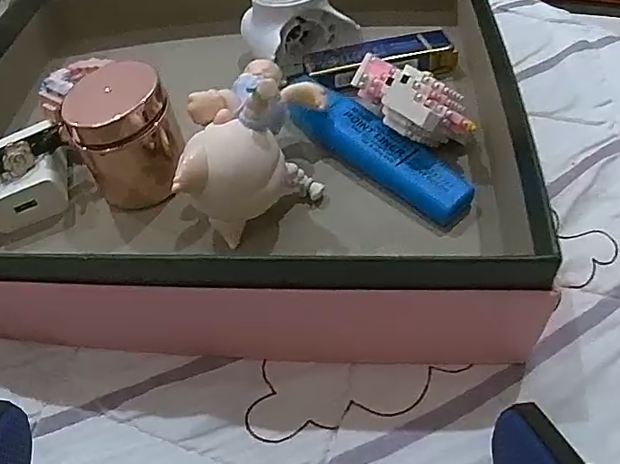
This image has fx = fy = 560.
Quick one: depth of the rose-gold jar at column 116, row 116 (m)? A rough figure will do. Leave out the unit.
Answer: 0.21
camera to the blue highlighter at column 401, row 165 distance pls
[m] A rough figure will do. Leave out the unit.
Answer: 0.22
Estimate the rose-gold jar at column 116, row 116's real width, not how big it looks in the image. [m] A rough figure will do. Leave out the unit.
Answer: 0.04
